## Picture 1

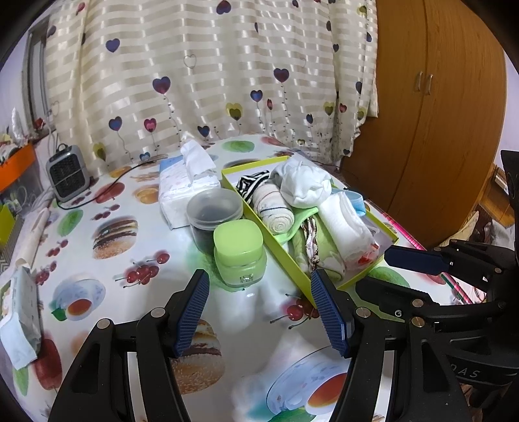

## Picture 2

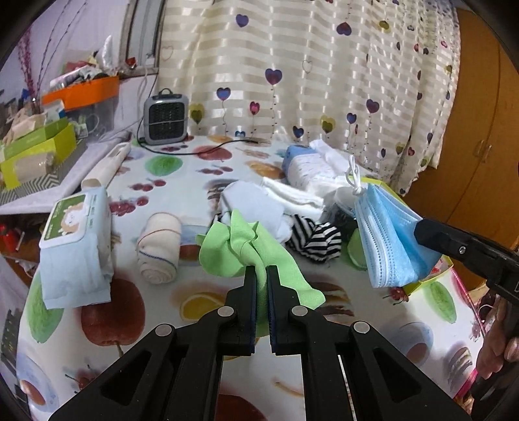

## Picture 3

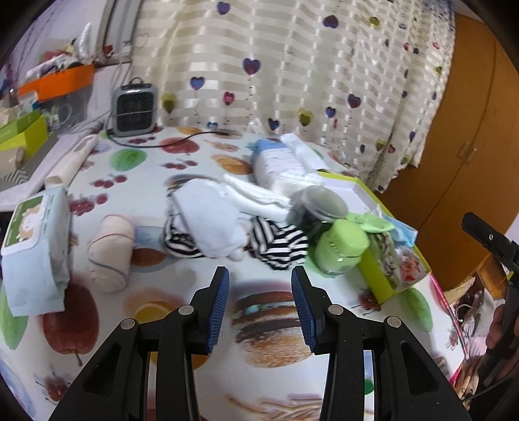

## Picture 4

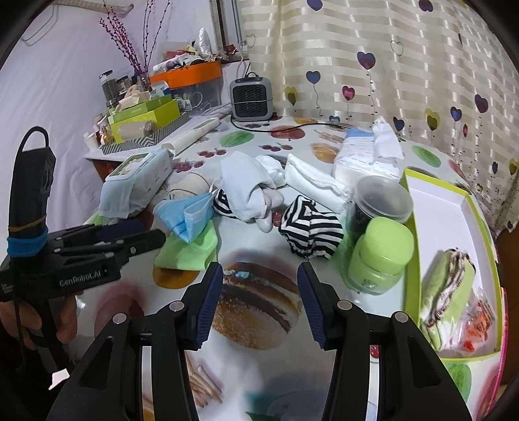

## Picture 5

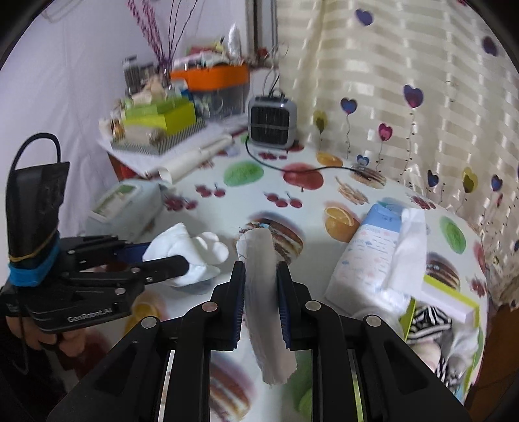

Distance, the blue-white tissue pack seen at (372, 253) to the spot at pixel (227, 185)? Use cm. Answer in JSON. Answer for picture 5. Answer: {"answer_cm": 28.3}
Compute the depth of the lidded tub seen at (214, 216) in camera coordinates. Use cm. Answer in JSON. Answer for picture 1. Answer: {"answer_cm": 22.0}
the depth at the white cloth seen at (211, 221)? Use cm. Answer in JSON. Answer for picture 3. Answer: {"answer_cm": 18.4}
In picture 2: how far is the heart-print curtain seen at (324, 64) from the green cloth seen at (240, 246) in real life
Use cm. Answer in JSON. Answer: {"answer_cm": 74.8}
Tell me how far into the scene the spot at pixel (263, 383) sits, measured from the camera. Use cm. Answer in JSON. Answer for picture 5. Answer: {"answer_cm": 15.1}
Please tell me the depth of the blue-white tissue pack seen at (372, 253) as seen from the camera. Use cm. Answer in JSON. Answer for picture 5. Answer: {"answer_cm": 18.3}
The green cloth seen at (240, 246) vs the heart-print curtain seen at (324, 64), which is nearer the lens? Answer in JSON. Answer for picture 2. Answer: {"answer": "green cloth"}
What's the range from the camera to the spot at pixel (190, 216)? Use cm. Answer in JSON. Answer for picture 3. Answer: {"answer_cm": 18.2}
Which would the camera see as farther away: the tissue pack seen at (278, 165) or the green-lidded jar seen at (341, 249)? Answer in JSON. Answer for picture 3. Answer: {"answer": "tissue pack"}
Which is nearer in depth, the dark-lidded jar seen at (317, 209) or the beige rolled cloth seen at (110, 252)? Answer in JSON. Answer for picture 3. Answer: {"answer": "beige rolled cloth"}
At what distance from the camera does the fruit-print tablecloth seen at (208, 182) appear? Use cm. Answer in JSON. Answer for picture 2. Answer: {"answer_cm": 34.8}
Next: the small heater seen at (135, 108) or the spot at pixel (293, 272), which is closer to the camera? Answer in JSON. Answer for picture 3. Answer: {"answer": "spot at pixel (293, 272)"}
